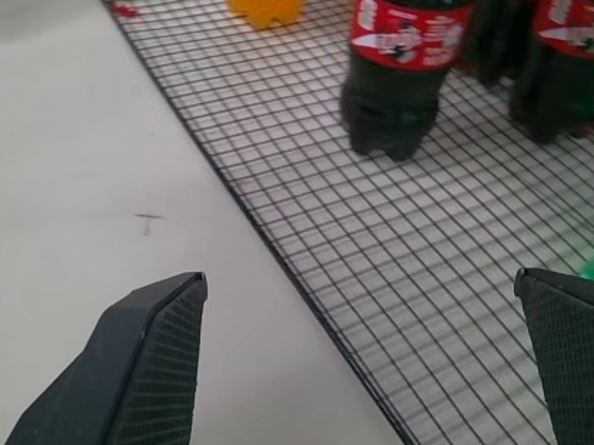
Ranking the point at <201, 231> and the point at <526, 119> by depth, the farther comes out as the point at <526, 119>.
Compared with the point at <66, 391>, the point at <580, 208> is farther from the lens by 28 cm.
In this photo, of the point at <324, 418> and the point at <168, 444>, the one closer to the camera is the point at <168, 444>.
